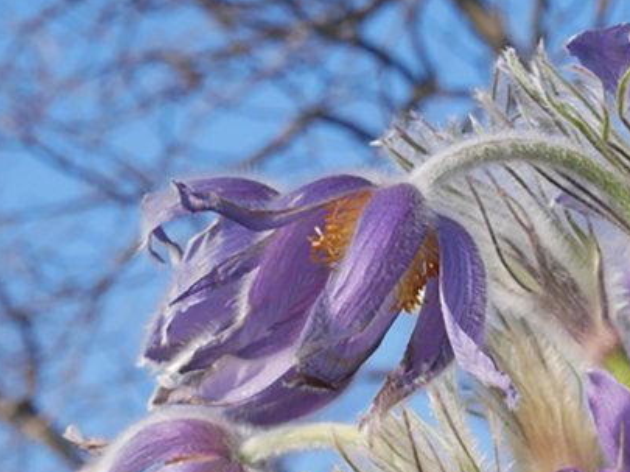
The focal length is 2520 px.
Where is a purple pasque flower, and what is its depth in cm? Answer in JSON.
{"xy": [311, 295], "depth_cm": 44.7}
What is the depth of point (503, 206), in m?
0.46
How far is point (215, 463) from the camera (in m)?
0.48
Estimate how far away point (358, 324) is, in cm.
42.4
